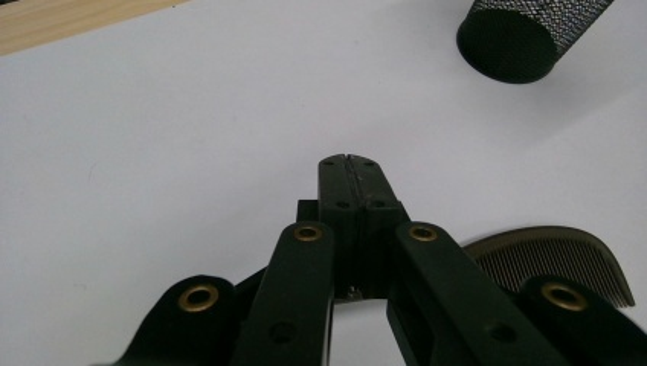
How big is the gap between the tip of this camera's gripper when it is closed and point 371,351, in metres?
0.114

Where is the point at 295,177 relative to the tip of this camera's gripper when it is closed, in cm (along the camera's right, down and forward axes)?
(-2.9, -0.6, 11.1)

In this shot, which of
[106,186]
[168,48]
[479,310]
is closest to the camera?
[479,310]

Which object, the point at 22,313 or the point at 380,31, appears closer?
the point at 22,313

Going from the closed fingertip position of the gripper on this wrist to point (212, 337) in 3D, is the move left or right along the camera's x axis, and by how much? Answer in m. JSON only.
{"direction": "left", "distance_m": 0.027}

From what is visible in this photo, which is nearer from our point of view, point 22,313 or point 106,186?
point 22,313

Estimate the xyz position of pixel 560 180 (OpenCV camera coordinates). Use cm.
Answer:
(16.7, -0.2, 23.2)

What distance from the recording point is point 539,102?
0.856ft

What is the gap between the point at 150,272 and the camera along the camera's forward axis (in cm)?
19.2

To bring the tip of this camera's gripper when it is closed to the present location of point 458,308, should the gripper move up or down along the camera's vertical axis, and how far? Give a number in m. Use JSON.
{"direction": "down", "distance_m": 0.018}

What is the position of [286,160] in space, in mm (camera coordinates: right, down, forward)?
(-26, -15, 228)

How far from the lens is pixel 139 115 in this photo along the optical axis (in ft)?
0.780

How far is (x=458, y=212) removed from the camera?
0.217 m

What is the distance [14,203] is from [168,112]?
108mm

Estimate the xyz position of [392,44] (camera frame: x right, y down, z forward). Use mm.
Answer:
(59, -118, 280)

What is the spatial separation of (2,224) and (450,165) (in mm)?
288

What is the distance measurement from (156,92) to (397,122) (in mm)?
182

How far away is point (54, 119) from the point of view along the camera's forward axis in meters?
0.232

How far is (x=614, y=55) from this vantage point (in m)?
0.287

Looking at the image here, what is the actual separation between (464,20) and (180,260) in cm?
28.4

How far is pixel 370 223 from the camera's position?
3.06 inches

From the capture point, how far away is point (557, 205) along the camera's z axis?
224 millimetres

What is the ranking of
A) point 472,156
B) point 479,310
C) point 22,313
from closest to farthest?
point 479,310, point 22,313, point 472,156

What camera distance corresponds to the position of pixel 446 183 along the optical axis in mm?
226

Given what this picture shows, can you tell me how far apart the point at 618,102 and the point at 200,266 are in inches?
13.28

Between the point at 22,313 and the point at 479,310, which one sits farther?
the point at 22,313

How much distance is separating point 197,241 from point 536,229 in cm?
21.0
